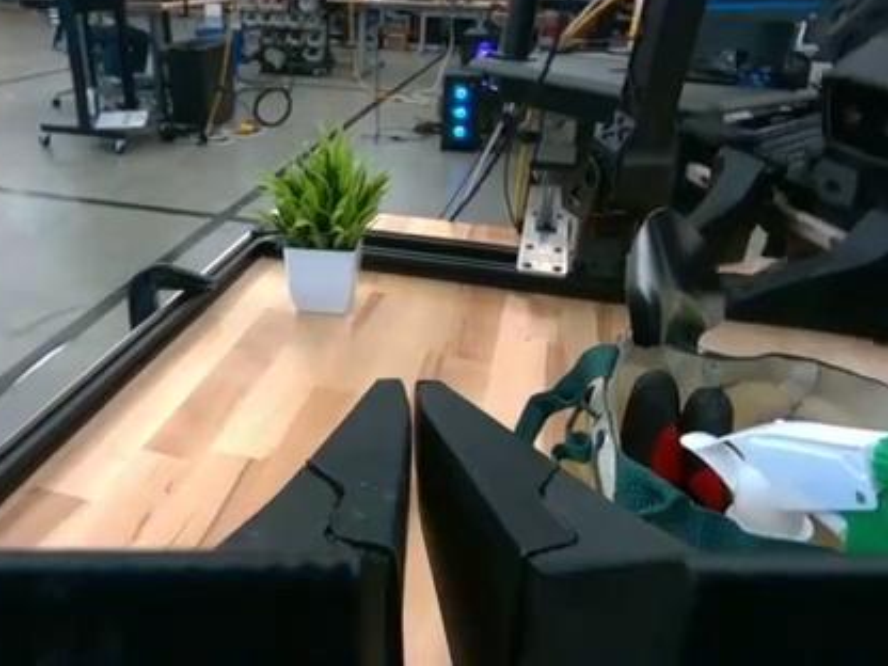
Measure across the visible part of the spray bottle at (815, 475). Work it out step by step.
Physical size ~ 3.9 cm
Edge pixels: (807, 537), (823, 423)
Size in pixels = sqrt((823 - 807)**2 + (537 - 423)**2) = 115 px
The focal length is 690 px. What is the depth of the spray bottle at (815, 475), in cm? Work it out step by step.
Distance from the camera = focal length * physical size / size in pixels = 690 * 3.9 / 115 = 23.4 cm
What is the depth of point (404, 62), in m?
5.735
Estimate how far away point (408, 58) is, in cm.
576.5
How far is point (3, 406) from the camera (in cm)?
194.4
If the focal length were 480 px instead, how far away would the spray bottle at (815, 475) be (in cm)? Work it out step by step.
Distance from the camera = focal length * physical size / size in pixels = 480 * 3.9 / 115 = 16.3 cm
